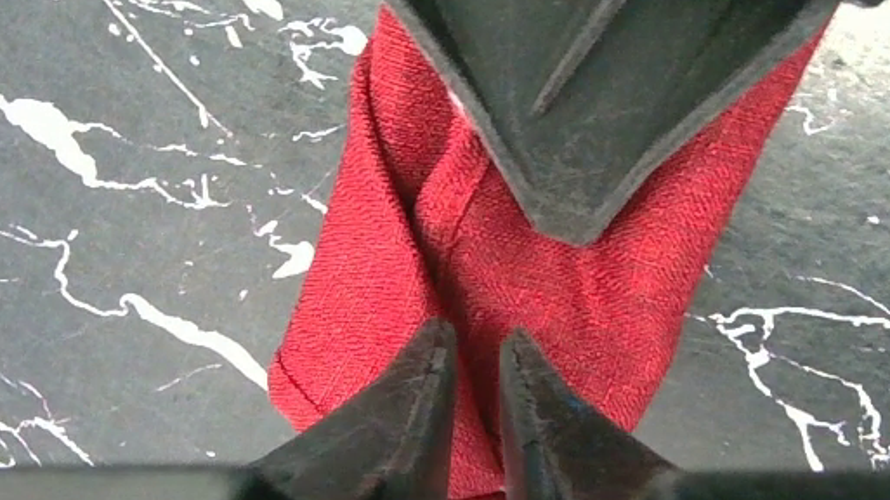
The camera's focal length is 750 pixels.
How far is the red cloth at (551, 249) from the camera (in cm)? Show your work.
True size: about 7.7 cm
Edge pixels: (343, 154), (684, 310)
Size in the image = sqrt((684 - 343)^2 + (310 - 154)^2) = 375 px
Distance = focal length * true size / size in the image = 750 * 7.7 / 375 = 15.4 cm
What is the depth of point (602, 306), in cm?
15.5
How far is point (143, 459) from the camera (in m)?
0.224
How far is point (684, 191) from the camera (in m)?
0.145
